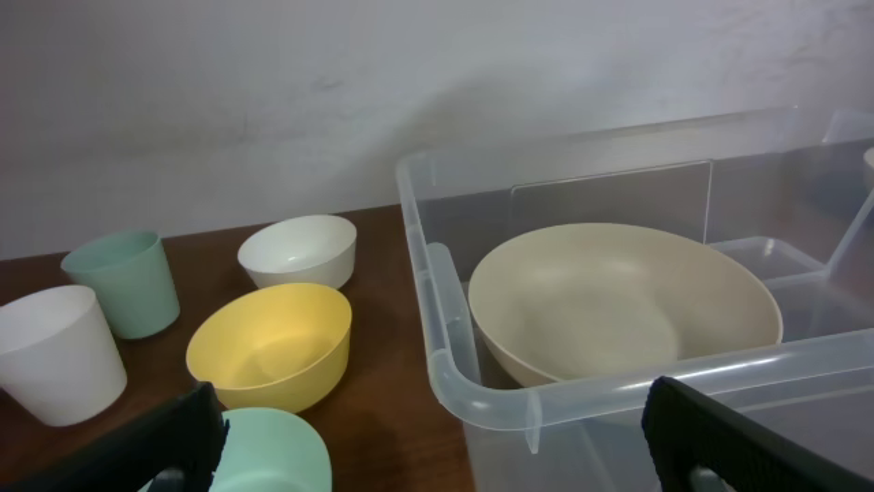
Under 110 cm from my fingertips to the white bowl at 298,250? Yep.
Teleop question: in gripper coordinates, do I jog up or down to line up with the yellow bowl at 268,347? Down.
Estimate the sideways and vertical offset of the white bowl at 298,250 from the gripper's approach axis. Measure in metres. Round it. 0.16 m to the left, 0.15 m down.
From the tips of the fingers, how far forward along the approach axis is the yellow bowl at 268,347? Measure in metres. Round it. 0.23 m.
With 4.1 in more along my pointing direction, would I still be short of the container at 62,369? Yep.
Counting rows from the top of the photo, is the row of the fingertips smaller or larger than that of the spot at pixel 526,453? Smaller.
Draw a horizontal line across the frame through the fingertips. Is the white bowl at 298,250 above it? Yep.
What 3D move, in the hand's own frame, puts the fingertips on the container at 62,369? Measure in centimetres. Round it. 26 cm to the left, 14 cm down, 16 cm forward.
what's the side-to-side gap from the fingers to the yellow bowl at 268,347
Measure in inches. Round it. 6 in to the left.
